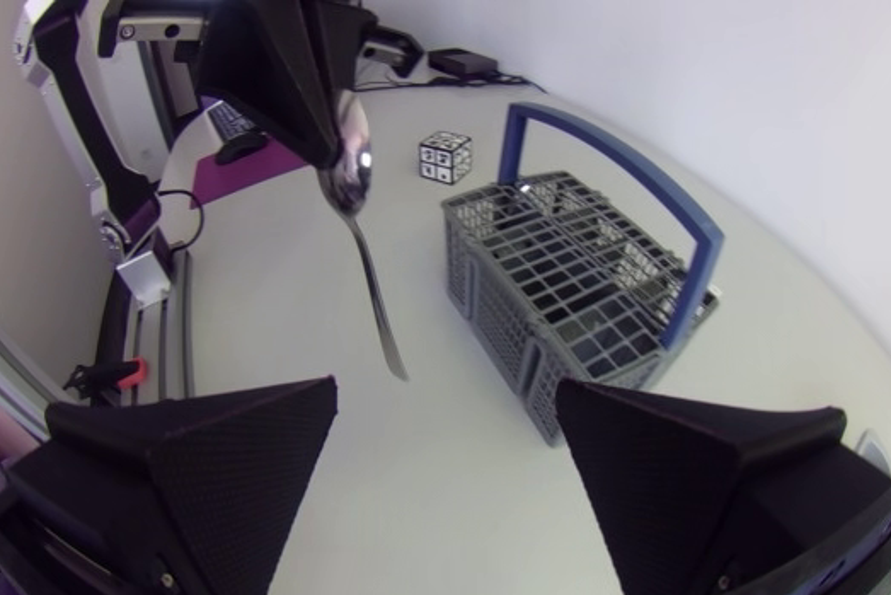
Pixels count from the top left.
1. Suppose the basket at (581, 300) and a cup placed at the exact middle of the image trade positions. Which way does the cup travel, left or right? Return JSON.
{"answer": "right"}
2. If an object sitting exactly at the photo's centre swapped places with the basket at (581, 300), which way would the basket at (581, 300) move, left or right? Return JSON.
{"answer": "left"}
